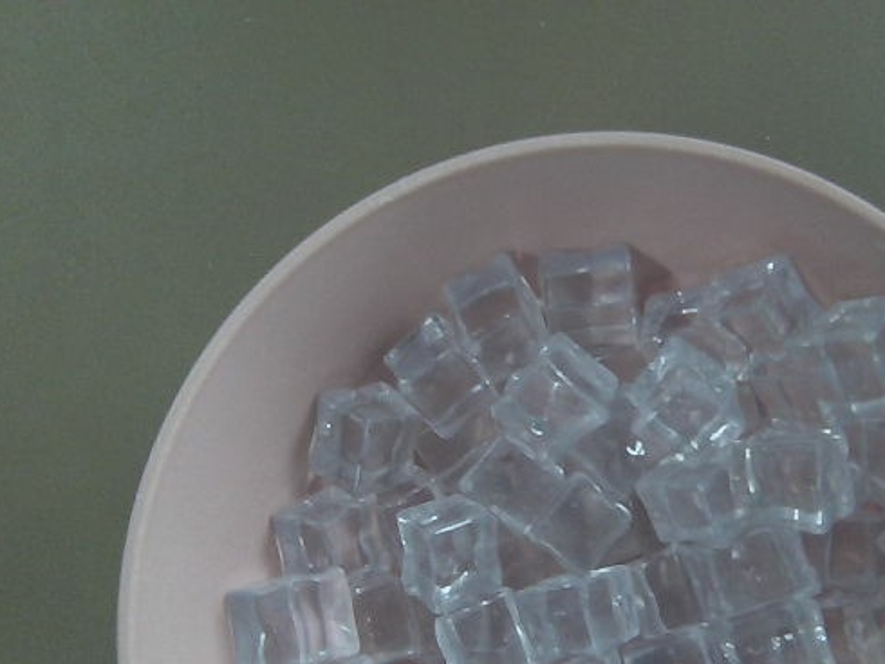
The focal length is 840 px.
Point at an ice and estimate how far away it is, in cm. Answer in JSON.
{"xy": [293, 621], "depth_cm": 20.5}
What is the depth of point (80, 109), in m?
0.298
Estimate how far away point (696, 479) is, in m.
0.215
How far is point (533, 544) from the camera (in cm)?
22.3
